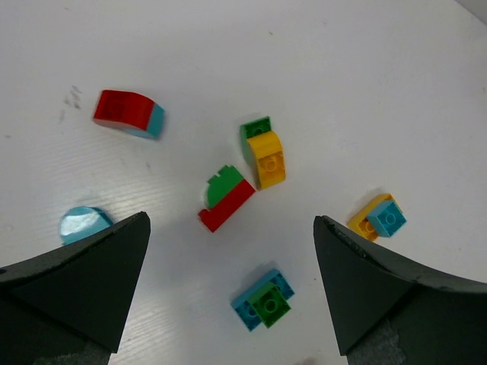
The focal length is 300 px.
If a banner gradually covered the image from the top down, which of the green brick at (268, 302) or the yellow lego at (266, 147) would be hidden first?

The yellow lego

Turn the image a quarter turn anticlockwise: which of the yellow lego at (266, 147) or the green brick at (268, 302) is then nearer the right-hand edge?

The green brick

